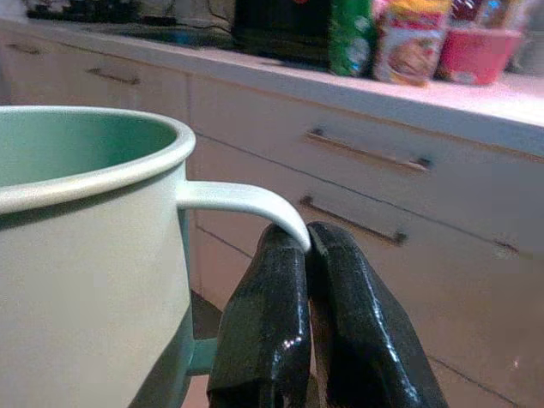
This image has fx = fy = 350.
Find a mug and give the pixel. (Use 'None' if it's out of view.)
x=84, y=255

